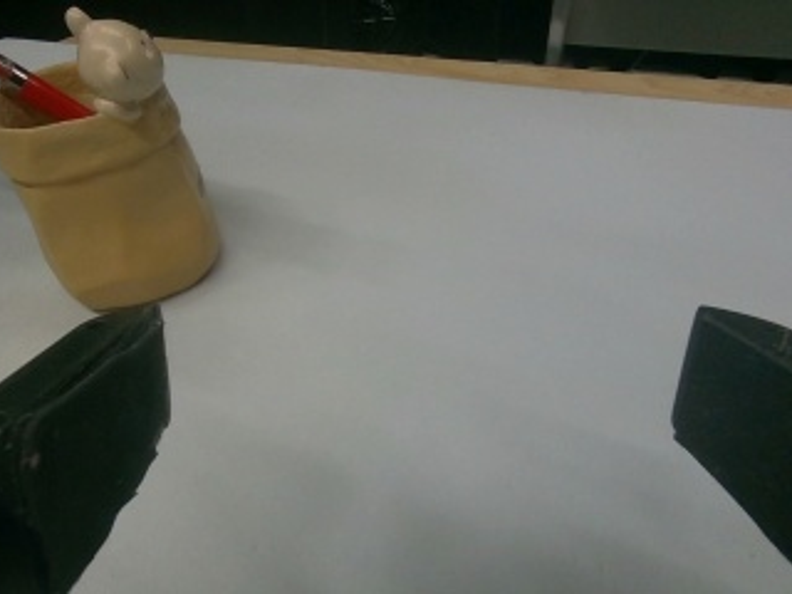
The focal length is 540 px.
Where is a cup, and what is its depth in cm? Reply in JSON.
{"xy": [107, 211], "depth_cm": 19.5}
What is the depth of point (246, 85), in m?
0.41
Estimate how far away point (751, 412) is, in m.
0.07
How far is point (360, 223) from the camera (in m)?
0.26
